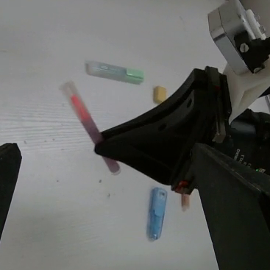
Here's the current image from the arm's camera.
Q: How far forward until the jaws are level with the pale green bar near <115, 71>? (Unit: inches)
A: To be level with the pale green bar near <115, 71>, the gripper must still advance 12.7 inches.
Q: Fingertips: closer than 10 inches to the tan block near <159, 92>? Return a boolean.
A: False
